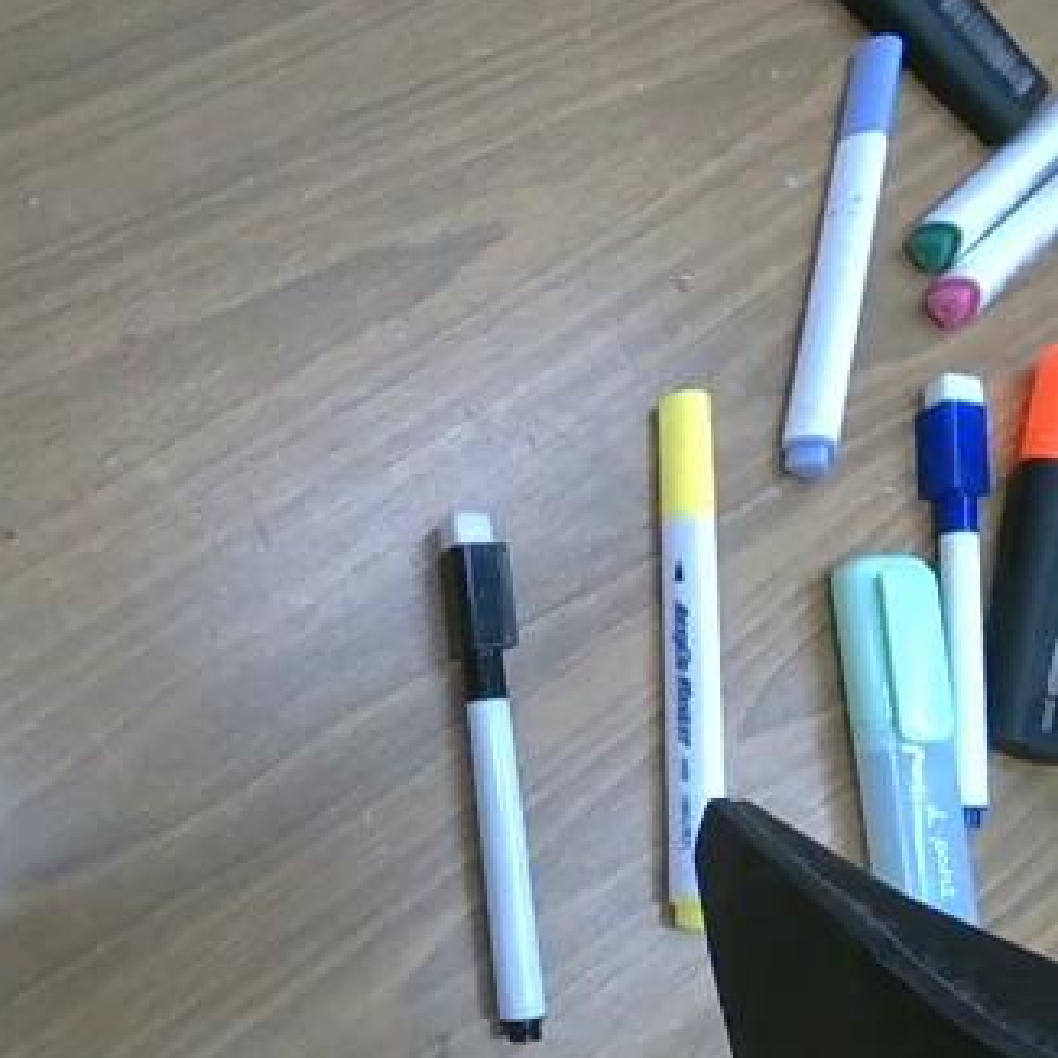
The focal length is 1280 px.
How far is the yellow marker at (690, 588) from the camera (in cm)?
29.2
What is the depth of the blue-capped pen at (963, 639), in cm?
31.2
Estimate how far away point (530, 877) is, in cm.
27.4
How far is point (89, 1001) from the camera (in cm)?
24.7
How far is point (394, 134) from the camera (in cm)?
29.6
